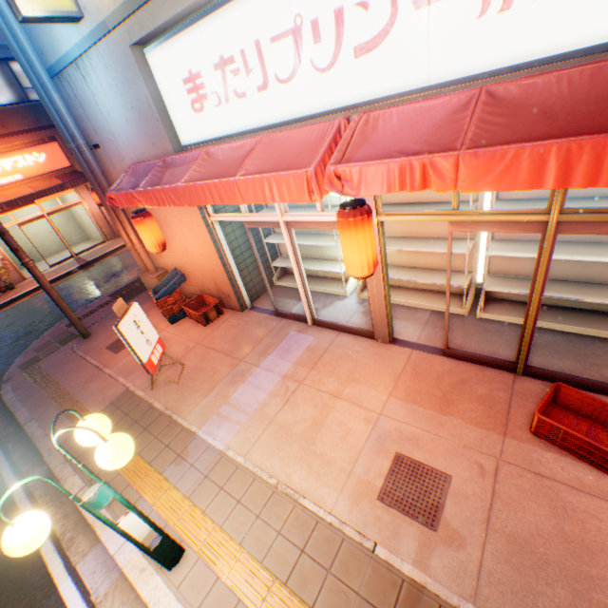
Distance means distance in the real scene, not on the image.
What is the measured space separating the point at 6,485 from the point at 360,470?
20.3 ft

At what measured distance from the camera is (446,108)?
9.40ft

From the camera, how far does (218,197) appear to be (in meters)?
4.33

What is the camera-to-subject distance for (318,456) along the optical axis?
4.23 m

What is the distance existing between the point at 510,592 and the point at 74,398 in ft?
25.5

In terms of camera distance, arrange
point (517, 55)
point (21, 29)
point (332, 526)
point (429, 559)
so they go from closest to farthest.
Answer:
point (517, 55)
point (429, 559)
point (332, 526)
point (21, 29)

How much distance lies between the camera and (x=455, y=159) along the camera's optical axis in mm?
2453

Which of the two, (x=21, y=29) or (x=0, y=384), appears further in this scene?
(x=0, y=384)

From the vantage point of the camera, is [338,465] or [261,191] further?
[338,465]

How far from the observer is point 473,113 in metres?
2.59

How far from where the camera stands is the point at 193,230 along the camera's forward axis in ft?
22.7

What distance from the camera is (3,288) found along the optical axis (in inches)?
547

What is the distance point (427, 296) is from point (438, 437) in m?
3.14

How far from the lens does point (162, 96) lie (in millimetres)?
5422

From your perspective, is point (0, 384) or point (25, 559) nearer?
point (25, 559)

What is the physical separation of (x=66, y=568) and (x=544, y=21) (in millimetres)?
7926

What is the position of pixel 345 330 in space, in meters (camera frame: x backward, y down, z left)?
(-6.27, 0.54, -0.85)

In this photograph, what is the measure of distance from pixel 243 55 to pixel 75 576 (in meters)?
7.22

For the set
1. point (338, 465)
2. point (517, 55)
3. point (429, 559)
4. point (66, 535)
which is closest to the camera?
point (517, 55)

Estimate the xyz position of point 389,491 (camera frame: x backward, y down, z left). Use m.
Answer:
(-3.67, 2.26, -1.04)

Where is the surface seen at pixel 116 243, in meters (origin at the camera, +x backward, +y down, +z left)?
(-16.78, -3.33, 10.36)

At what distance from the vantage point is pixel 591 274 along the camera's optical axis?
479 centimetres

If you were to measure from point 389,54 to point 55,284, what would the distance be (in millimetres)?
16407
